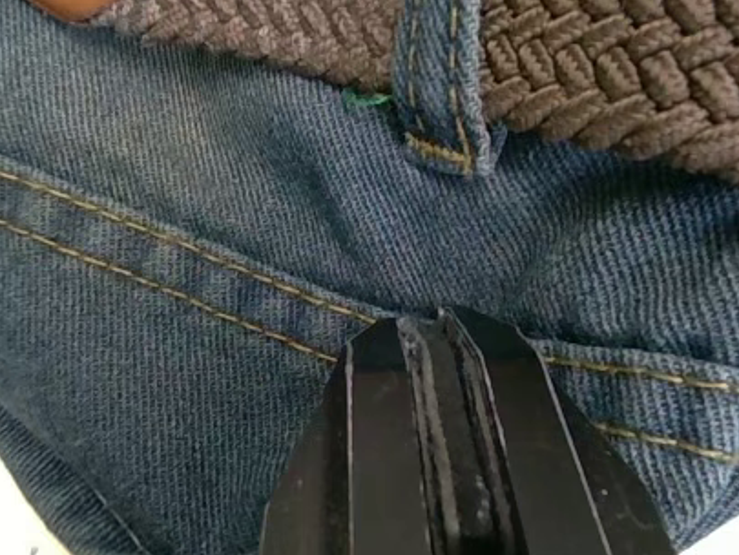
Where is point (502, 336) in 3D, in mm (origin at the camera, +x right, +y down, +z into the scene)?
(16, 7, 83)

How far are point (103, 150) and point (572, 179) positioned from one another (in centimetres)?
7.0

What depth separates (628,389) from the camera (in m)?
0.082

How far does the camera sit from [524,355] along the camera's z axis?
7.9 cm

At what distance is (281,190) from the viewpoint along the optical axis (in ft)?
0.334

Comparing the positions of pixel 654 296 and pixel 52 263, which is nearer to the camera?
pixel 654 296

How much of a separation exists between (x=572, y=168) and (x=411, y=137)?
21 mm

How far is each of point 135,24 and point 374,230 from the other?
1.86 inches

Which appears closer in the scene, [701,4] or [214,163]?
[701,4]

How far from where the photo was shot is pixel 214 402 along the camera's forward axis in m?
0.103

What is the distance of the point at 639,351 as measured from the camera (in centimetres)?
8.2

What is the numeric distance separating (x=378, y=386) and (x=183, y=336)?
42 mm

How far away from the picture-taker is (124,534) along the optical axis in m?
0.108

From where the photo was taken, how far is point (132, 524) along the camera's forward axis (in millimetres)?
107

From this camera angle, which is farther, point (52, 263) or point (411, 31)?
point (52, 263)

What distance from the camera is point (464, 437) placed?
0.225 feet

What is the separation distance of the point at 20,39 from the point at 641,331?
0.346ft

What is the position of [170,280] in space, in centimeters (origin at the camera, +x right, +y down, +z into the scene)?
(-2.9, 0.0, 10.5)

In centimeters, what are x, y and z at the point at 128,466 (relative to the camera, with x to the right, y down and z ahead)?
(-3.6, 2.8, 10.6)

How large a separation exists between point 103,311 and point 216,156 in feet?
0.095

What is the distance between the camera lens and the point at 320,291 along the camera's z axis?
0.328 feet
